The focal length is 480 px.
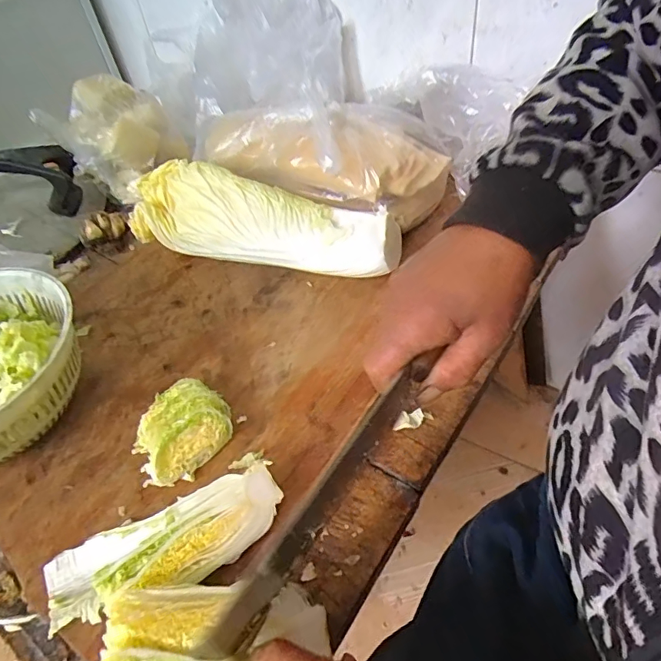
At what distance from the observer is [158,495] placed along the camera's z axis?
382 millimetres

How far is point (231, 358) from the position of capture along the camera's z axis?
472 mm

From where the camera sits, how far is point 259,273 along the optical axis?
55.0 cm

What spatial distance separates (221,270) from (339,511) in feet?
1.043

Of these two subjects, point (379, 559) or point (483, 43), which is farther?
point (483, 43)

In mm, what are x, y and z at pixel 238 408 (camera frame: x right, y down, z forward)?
(-81, 69, 426)

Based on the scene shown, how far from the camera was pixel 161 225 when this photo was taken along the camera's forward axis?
22.01 inches

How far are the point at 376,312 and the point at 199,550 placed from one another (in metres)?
0.270

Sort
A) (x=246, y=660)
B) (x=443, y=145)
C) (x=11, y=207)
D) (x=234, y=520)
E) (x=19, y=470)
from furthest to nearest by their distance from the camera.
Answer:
(x=11, y=207) → (x=443, y=145) → (x=19, y=470) → (x=234, y=520) → (x=246, y=660)

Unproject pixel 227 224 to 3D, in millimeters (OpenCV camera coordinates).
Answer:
(-111, -115, 519)

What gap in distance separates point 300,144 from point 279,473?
0.361 m

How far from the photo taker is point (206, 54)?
2.494 ft

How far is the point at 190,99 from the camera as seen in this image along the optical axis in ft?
2.633

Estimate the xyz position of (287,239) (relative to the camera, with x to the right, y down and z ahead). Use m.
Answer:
(-0.046, -0.097, 0.514)

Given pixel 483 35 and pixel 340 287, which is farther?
pixel 483 35

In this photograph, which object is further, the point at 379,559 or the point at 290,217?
the point at 290,217

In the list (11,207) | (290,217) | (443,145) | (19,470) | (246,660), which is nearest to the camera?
(246,660)

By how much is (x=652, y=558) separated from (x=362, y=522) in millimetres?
222

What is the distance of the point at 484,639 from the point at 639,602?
0.158m

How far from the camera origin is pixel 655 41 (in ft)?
0.969

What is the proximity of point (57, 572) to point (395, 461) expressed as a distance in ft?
0.862

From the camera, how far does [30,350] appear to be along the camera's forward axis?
0.373m

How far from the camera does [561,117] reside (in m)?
0.293
